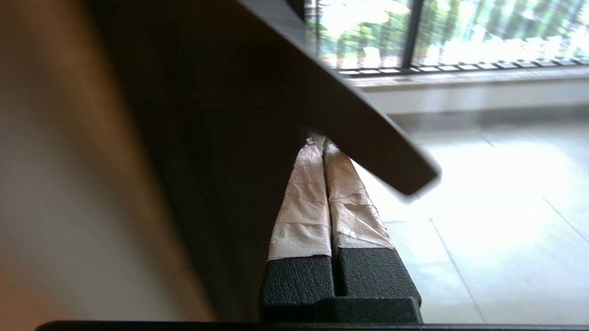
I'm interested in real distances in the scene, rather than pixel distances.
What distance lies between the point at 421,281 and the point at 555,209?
3.065 feet

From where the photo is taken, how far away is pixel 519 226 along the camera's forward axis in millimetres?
1558

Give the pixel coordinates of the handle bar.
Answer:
(368,124)

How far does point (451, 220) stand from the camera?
1623mm

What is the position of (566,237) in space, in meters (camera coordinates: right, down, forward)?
(1.362, 0.344, 1.490)

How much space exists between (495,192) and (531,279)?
553mm

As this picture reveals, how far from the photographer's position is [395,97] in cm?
225.1

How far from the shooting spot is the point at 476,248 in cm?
148.3

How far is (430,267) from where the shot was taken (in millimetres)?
1425

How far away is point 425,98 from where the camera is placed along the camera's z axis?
7.427 ft

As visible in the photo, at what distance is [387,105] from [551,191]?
1.14 m

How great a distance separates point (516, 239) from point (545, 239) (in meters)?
0.14

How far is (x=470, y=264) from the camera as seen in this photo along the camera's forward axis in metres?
1.42

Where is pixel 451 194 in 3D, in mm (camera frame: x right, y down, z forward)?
(922, 146, 1758)

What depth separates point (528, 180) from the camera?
179.2 centimetres
